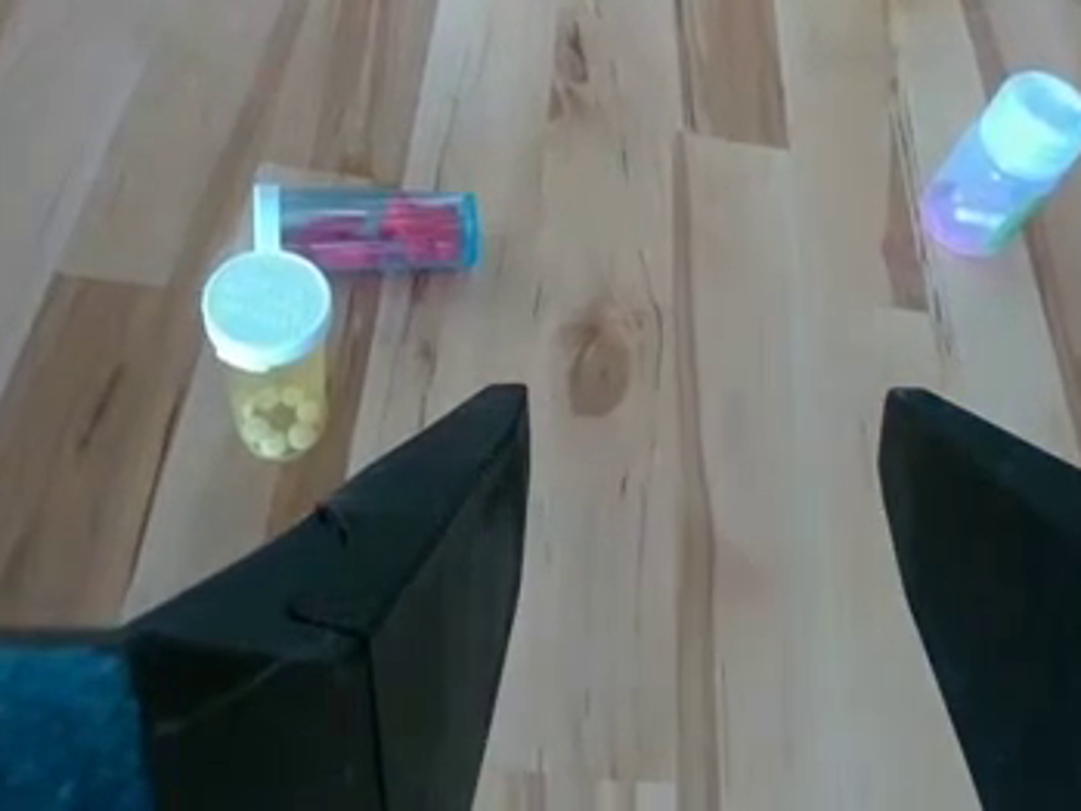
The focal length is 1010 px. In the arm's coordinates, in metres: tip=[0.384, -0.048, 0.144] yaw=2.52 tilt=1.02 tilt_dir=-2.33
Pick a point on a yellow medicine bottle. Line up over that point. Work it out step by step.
Yellow medicine bottle: at (264, 301)
Where the gripper would land: (532, 759)
Offset right in the picture ≈ -0.071 m
Offset up in the picture ≈ 0.075 m
Picture right, in the arm's axes = (cos(yaw), sin(yaw)) = (cos(2.52), sin(2.52)) = (-0.813, 0.582)
Picture up, in the arm's axes = (-sin(yaw), cos(yaw)) = (-0.582, -0.813)
Move = offset right * picture right + offset up * picture up = -0.071 * (-0.813, 0.582) + 0.075 * (-0.582, -0.813) = (0.014, -0.102) m
Goal = tip + move = (0.384, -0.048) + (0.014, -0.102) = (0.398, -0.150) m
Length of the move = sqrt(0.014^2 + (-0.102)^2) = 0.103 m
Lined up already (within 0.02 m)? 0.103 >= 0.02, so no
